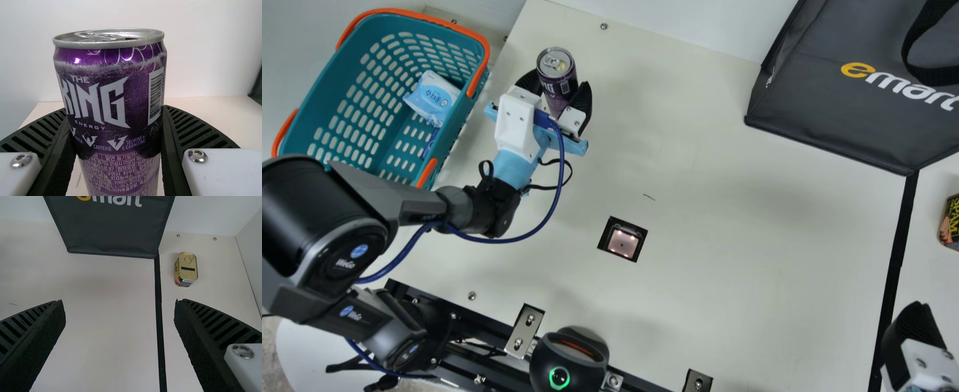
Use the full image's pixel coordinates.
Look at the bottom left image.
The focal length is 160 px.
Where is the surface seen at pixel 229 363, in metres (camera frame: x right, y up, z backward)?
(0.038, -0.027, -0.061)

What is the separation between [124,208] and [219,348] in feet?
1.28

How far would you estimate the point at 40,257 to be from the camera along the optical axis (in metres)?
0.51

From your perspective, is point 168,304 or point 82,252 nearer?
point 168,304

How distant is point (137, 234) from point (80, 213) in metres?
0.16

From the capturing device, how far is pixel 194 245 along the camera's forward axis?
585mm

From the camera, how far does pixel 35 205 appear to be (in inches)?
20.62

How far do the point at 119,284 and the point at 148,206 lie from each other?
225mm

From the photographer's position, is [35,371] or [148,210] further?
[148,210]

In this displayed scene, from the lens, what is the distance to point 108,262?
52.4cm

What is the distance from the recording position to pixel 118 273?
508mm

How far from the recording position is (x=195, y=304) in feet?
0.34

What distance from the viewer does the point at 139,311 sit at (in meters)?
0.46

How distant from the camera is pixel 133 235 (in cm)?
45.8

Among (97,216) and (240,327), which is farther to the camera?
(97,216)

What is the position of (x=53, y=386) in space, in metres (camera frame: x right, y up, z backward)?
(-0.178, -0.213, -0.364)

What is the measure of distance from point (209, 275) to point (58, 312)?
1.745 feet
